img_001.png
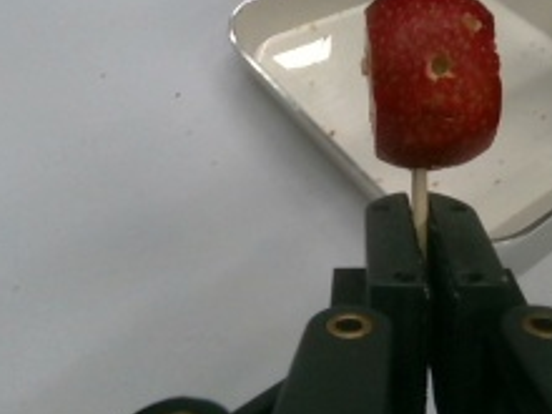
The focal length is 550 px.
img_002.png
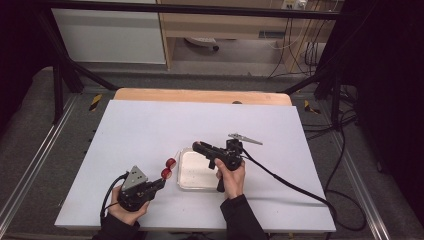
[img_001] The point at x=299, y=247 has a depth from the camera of 17.8 cm.
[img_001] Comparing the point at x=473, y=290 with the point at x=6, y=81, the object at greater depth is the point at x=6, y=81.
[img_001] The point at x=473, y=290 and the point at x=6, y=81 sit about 21.4 cm from each other.
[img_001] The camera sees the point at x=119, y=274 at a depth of 17.4 cm.
